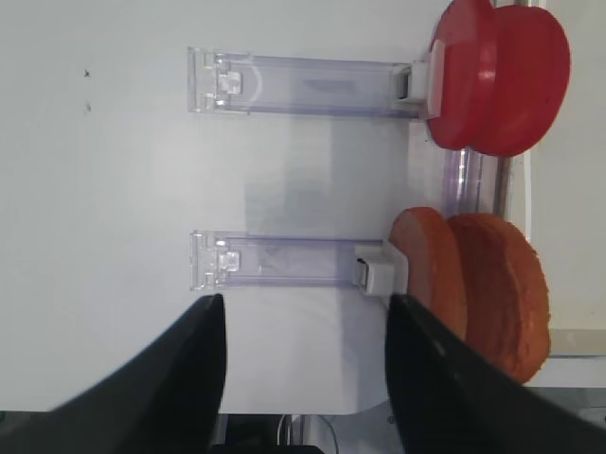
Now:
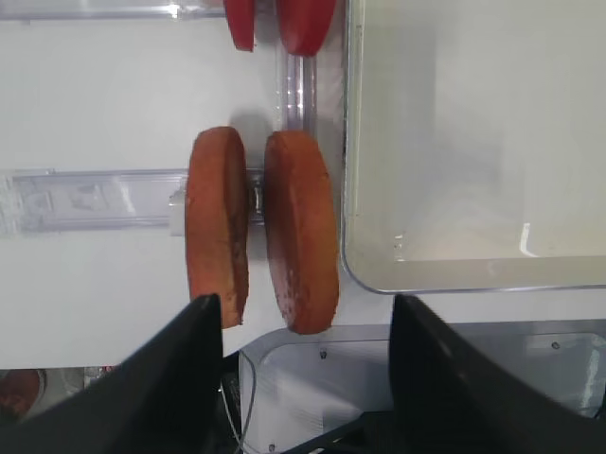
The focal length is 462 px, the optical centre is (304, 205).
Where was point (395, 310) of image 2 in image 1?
on the gripper
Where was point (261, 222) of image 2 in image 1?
hidden
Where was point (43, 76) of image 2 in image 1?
[255, 156]
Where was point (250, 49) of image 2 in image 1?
[458, 149]
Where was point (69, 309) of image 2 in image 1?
[238, 358]
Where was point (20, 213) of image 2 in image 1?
[213, 268]
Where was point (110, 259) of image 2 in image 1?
[281, 313]
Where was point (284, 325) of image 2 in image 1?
hidden
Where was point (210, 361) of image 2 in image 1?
on the gripper
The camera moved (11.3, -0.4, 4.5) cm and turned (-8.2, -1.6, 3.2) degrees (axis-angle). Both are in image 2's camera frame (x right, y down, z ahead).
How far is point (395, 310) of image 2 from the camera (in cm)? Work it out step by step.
Match in image 1: it moves with the camera, so can't triangulate
Depth by eye ~ 11.2 cm
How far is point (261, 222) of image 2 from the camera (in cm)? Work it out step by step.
Match in image 1: hidden, so can't triangulate
Depth by eye ~ 27.7 cm
